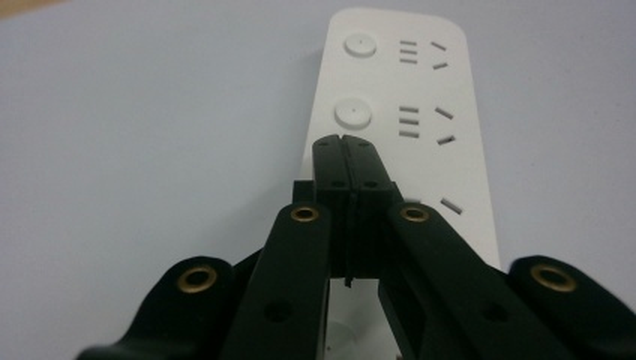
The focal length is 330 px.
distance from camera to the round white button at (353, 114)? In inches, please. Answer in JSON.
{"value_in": 5.1}
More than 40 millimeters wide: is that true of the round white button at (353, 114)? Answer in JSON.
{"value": false}
